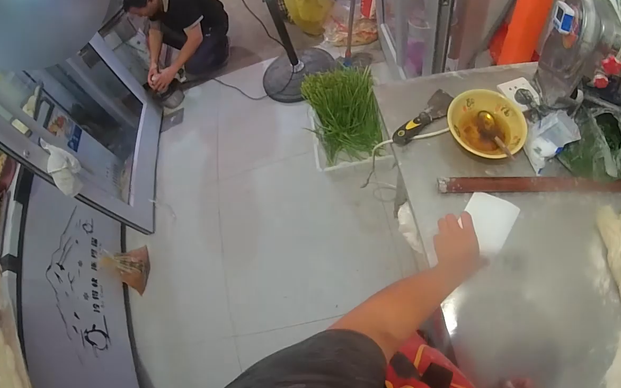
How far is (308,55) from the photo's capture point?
1.886m

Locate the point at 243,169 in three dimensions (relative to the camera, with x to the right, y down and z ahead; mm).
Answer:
(-368, -132, 1744)

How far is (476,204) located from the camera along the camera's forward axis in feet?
1.893

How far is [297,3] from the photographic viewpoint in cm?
181.2

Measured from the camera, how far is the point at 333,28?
1.878 meters

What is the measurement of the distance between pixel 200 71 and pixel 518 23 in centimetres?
184.8

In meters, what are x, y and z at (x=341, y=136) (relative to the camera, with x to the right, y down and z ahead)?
(0.148, -0.277, 1.562)

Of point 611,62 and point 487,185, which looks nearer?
point 611,62

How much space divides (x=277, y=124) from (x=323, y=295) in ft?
3.114

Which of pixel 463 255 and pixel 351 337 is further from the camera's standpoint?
pixel 463 255

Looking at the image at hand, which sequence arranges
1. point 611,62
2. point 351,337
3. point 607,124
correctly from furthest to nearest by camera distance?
point 607,124, point 611,62, point 351,337

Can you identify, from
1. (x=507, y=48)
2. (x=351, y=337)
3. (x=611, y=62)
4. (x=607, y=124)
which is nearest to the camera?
(x=351, y=337)

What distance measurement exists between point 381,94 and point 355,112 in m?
0.801

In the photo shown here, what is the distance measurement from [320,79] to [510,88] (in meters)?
0.965

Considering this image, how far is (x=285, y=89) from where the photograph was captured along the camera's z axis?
1.813 meters

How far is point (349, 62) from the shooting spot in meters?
1.594

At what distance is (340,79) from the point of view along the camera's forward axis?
144.0 centimetres

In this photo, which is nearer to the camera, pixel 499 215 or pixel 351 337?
pixel 351 337

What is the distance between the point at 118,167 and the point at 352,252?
1.451 meters

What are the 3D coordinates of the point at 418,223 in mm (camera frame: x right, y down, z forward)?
(210, 57, 607)

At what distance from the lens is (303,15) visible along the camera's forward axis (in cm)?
191.1

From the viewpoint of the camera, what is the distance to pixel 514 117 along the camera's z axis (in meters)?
0.589

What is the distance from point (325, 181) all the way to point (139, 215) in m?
1.013
